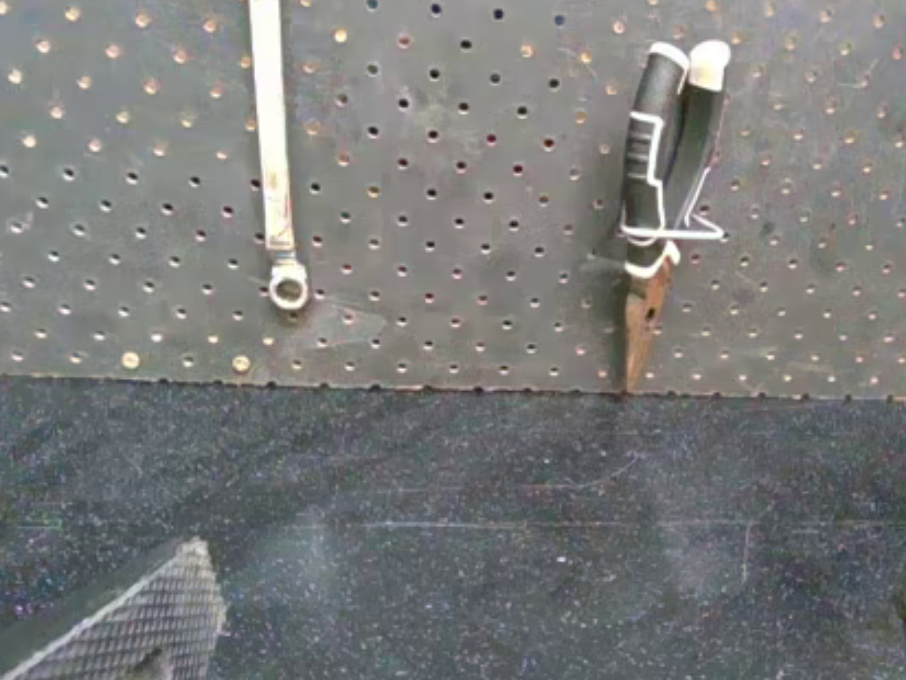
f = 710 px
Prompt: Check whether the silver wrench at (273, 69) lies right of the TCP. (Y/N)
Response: N

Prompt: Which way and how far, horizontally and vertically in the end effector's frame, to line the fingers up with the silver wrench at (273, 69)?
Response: 126 millimeters to the left, 35 millimeters up

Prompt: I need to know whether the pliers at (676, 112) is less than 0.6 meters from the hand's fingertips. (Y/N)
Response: Y

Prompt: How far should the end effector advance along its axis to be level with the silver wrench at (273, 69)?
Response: 227 millimeters

